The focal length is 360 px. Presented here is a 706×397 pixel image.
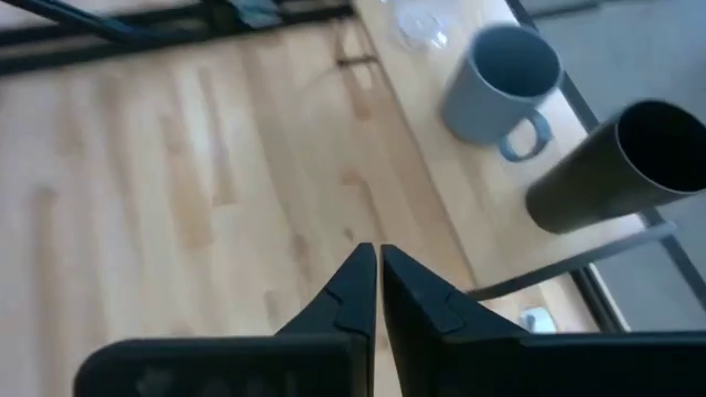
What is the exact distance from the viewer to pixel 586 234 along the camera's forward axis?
0.350 m

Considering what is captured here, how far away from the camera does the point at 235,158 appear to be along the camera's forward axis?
0.502 metres

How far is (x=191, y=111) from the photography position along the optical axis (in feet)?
1.709

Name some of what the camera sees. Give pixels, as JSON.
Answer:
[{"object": "clear glass cup", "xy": [419, 22]}]

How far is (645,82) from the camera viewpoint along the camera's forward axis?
1.503 meters

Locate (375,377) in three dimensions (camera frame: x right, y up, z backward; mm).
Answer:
(27, -208, -417)

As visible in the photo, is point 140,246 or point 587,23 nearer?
point 140,246

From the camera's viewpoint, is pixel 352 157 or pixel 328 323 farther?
pixel 352 157

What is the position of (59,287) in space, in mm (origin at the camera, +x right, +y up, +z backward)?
(-343, -104, -417)

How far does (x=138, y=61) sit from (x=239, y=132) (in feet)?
0.658

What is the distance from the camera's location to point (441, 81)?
40.4 centimetres

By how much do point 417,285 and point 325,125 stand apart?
0.479 m

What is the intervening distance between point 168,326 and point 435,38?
459mm

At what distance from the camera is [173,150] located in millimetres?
496

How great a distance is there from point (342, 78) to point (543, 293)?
1.399ft

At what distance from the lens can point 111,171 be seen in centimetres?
47.6

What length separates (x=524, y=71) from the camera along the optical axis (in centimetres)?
33.7

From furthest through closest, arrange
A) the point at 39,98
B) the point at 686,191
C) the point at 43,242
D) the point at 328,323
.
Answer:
the point at 39,98
the point at 43,242
the point at 686,191
the point at 328,323
